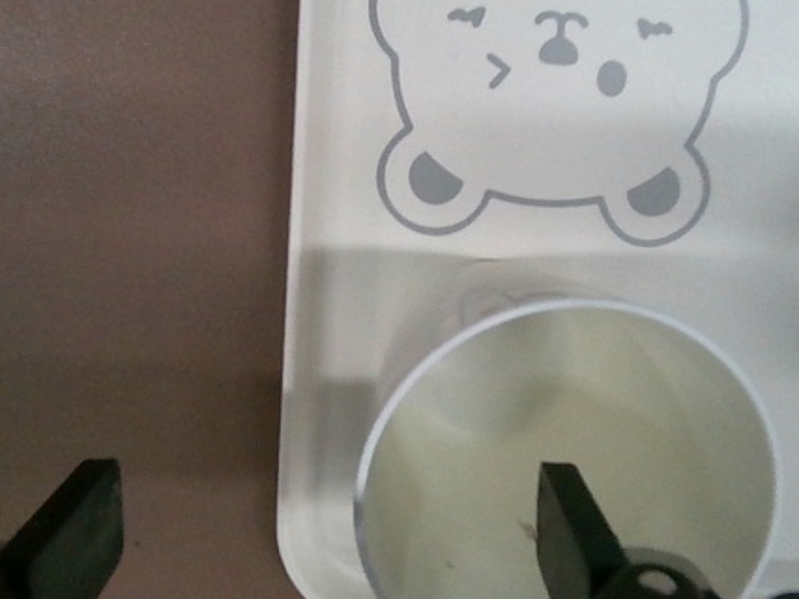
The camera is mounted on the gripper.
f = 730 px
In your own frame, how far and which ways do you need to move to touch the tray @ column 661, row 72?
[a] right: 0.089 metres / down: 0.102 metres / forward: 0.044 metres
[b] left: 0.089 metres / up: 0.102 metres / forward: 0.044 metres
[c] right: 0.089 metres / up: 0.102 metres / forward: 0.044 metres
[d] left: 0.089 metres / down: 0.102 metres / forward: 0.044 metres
[c]
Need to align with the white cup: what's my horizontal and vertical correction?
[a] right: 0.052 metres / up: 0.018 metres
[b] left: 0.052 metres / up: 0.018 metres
[a]
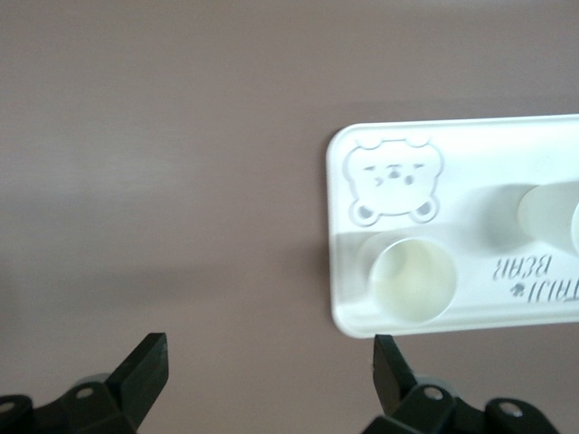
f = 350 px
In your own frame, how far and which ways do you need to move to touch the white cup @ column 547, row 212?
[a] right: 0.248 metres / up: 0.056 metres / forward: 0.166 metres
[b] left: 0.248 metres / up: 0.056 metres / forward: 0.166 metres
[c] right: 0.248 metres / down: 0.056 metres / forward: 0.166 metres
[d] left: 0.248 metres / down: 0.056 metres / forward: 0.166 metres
[a]
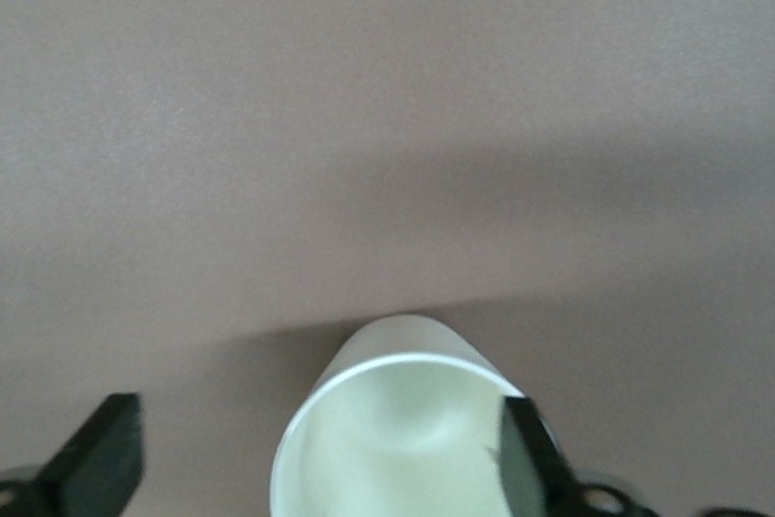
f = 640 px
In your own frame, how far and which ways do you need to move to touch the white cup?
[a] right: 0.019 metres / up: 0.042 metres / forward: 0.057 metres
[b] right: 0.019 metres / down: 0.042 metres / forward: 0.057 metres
[b]
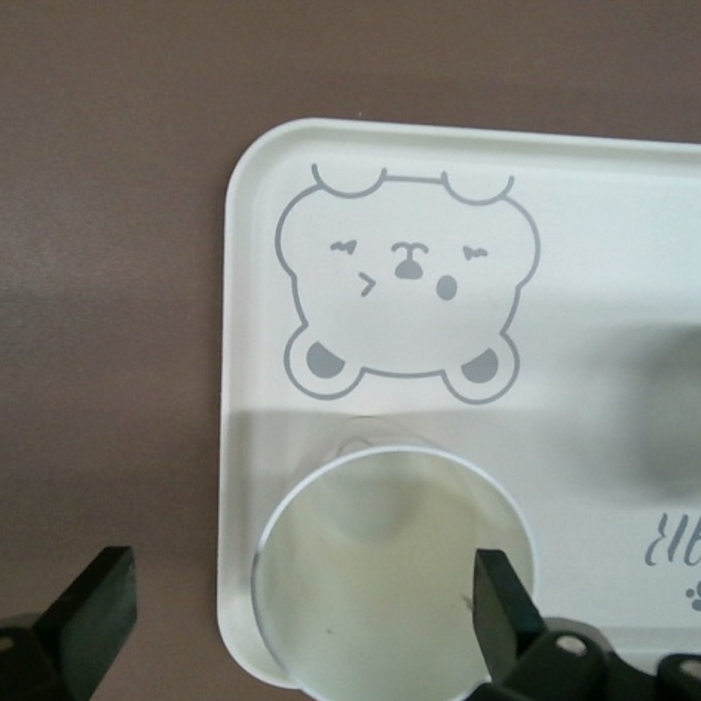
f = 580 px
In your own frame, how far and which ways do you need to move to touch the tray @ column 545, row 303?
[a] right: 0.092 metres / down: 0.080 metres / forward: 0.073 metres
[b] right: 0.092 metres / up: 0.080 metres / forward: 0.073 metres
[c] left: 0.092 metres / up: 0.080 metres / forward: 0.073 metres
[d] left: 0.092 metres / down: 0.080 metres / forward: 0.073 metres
[b]
